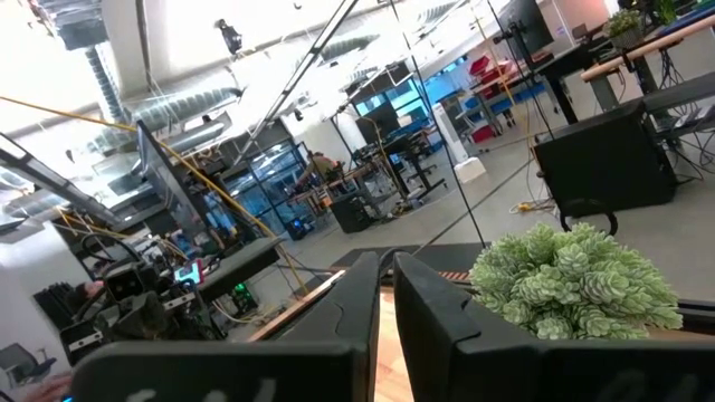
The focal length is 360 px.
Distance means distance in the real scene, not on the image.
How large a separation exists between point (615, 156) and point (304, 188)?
13.296 ft

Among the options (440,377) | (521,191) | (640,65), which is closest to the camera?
(440,377)

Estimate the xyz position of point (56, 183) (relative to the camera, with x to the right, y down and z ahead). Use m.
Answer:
(-3.161, -0.208, 3.797)

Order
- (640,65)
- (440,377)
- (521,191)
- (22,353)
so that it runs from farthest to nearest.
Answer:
(22,353) → (521,191) → (640,65) → (440,377)

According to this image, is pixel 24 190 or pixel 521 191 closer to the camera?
pixel 521 191

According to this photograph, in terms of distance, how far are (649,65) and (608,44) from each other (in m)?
0.316

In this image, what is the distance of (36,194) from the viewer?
4298 mm

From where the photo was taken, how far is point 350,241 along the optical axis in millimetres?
4915

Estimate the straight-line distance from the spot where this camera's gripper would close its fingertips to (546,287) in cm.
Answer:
20.1

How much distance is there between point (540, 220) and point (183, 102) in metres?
4.049

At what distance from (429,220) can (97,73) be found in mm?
3540

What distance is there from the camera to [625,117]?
1.990m

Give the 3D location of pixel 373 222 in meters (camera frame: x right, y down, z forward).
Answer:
(0.265, 0.278, 5.211)

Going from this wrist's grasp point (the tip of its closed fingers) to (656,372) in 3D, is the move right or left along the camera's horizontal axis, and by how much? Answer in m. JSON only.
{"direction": "right", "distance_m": 0.019}

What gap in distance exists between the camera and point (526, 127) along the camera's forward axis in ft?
14.910

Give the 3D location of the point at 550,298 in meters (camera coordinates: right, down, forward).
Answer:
(0.139, 0.068, 0.257)

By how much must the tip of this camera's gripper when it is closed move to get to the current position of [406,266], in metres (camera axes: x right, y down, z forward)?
(0.003, -0.002, -0.014)

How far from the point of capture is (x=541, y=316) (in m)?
0.263

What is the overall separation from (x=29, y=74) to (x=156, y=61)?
3.376 ft

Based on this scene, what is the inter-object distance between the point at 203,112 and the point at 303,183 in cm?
166.0

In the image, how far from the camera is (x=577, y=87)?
10.111ft

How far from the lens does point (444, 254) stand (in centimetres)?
295.8

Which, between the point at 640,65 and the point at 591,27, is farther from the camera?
the point at 591,27

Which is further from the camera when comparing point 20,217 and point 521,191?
point 20,217

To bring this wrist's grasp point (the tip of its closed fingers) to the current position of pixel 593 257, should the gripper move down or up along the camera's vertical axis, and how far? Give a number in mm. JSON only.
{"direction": "down", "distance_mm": 22}

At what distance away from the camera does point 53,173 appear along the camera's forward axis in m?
3.700

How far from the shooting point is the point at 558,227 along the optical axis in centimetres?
239.0
